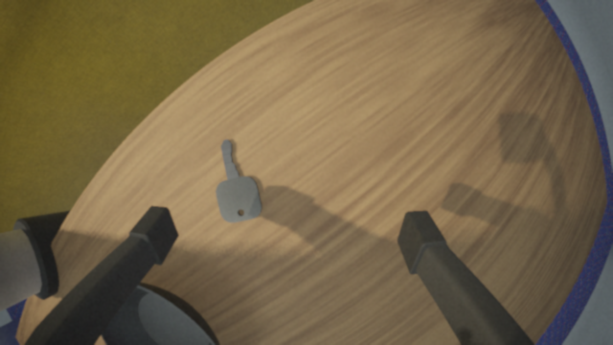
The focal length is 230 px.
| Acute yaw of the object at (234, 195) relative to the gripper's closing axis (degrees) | 77° |
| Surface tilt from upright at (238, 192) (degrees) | 90° |
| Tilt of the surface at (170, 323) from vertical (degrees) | 90° |
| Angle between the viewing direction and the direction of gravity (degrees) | 3° |
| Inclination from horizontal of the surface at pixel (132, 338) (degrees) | 54° |
